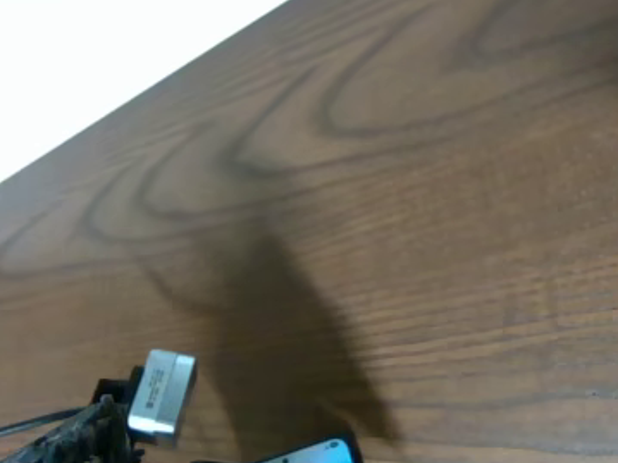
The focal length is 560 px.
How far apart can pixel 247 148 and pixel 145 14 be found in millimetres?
122

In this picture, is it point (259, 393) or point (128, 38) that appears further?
point (128, 38)

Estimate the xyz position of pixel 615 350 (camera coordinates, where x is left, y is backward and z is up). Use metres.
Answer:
(-0.140, -0.238, -0.055)

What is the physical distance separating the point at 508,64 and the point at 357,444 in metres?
0.232

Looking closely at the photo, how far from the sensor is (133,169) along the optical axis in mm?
516

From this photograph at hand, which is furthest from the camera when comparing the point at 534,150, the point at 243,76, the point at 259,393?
the point at 243,76

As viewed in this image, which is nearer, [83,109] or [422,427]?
[422,427]

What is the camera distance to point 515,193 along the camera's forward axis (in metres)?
0.281

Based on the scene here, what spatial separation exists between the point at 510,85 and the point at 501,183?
2.16 inches

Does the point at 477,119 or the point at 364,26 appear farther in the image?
the point at 364,26

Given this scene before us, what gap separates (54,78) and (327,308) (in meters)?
0.321

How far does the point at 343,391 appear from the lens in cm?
33.4

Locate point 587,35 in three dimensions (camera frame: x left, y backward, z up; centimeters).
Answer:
(-14.3, -26.8, 10.1)

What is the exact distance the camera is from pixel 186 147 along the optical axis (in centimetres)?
47.1

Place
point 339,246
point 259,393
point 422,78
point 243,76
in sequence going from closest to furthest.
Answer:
1. point 422,78
2. point 339,246
3. point 259,393
4. point 243,76

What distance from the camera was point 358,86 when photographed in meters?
0.362

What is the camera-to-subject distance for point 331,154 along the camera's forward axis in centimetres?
36.8

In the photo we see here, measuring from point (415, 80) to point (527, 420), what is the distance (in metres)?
0.203

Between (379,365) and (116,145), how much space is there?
346mm

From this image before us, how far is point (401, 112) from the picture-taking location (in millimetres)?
337

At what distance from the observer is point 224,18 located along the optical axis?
435 mm

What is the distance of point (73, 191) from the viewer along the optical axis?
579 millimetres

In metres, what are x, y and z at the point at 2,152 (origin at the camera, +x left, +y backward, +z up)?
(0.312, -0.623, 0.082)
